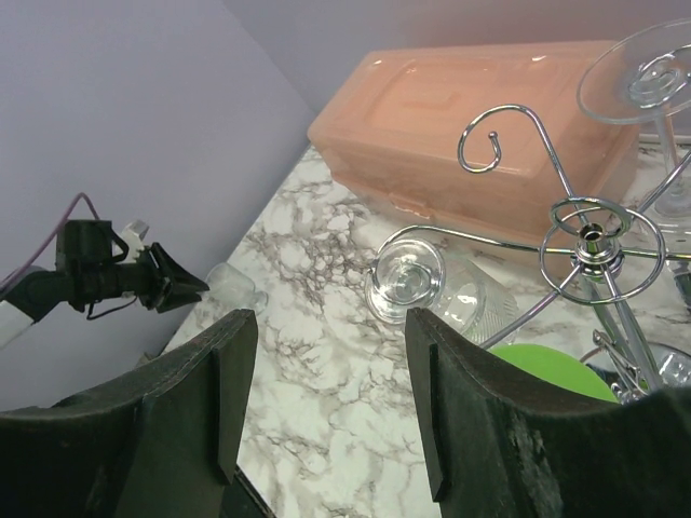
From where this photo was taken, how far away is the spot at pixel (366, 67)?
67.3cm.
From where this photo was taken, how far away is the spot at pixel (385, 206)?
71.5cm.
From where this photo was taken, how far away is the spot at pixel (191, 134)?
94.3cm.
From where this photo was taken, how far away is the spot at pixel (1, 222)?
76.5cm.
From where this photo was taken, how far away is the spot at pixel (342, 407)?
63.3cm.
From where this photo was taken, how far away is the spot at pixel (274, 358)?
76.4cm.
